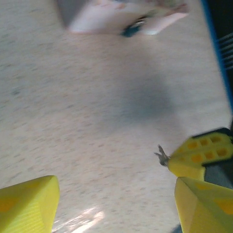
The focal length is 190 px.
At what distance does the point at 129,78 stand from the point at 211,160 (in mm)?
221

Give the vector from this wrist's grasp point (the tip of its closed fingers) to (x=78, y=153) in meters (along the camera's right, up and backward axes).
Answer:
(-0.053, -0.017, -0.168)

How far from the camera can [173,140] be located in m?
0.41

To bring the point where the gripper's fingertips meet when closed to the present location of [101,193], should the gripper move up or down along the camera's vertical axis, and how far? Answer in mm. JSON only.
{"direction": "down", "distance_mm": 77}

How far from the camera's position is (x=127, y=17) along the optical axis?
299mm

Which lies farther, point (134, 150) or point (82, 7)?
point (134, 150)

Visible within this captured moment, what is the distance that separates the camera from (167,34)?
0.47 meters

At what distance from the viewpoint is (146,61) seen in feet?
1.30

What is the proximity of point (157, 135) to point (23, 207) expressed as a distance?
0.33 meters

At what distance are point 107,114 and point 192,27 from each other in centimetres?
45.1

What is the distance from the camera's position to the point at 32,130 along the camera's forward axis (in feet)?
0.75

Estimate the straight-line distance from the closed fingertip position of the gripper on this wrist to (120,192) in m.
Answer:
0.22

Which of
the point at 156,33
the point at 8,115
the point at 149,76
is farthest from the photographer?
the point at 156,33

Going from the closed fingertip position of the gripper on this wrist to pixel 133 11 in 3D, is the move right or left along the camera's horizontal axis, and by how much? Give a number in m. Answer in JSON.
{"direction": "right", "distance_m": 0.026}

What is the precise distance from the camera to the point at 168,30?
478mm

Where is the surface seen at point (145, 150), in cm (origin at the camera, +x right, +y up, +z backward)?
(5.2, -6.2, -34.4)

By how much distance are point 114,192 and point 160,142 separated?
0.14m

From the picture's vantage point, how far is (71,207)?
9.46 inches

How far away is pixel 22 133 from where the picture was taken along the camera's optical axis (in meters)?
0.22

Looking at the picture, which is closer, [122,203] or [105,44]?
[122,203]

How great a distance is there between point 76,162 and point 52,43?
0.17m

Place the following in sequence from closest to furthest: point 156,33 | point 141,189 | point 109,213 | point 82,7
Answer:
1. point 82,7
2. point 109,213
3. point 141,189
4. point 156,33

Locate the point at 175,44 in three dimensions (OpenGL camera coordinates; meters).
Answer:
(0.152, 0.185, -0.487)

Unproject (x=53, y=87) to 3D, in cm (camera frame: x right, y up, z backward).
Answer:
(-8.7, 4.0, -25.7)

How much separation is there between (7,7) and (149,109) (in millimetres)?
275

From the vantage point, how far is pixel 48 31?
268mm

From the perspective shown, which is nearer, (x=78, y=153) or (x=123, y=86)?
(x=78, y=153)
